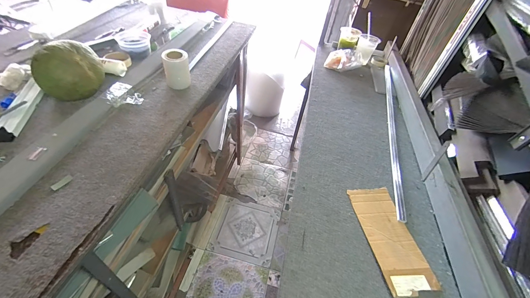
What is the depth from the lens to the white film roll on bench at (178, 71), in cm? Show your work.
Edge pixels: (173, 48), (180, 89)
Real size parallel to the image plane ≈ 13.6 cm
Apparent size = √((180 - 173)² + (89 - 48)²) = 42 px
Focal length ≈ 240 px
Distance = focal length · real size / apparent size = 240 · 13.6 / 42 = 77.7 cm
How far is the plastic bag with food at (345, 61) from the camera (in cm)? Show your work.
Edge pixels: (323, 64), (362, 62)
Real size parallel to the image plane ≈ 21.3 cm
Apparent size = √((362 - 323)² + (64 - 62)²) = 39 px
Distance = focal length · real size / apparent size = 240 · 21.3 / 39 = 131.1 cm
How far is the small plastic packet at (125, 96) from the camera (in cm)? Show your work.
Edge pixels: (105, 97), (140, 94)
Real size parallel to the image plane ≈ 10.6 cm
Apparent size = √((140 - 105)² + (97 - 94)²) = 35 px
Distance = focal length · real size / apparent size = 240 · 10.6 / 35 = 72.7 cm
